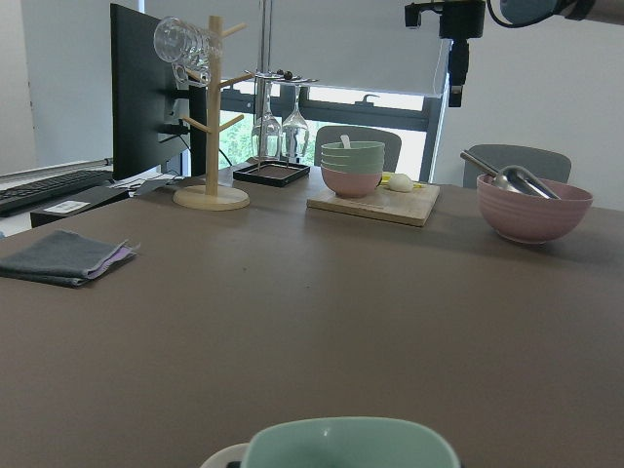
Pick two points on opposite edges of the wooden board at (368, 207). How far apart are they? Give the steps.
Real span ≈ 24.5 cm
Endpoints: (316, 208), (432, 206)
Span in pixels = √((432 - 316)² + (208 - 206)²) = 116 px
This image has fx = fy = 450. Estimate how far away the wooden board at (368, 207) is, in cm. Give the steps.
Depth = focal length × real span / span in pixels = 450 × 24.5 / 116 = 95.0 cm
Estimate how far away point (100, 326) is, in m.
0.446
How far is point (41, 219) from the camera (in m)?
0.842
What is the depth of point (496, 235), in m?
0.846
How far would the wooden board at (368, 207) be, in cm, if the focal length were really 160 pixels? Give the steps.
Depth = focal length × real span / span in pixels = 160 × 24.5 / 116 = 33.8 cm
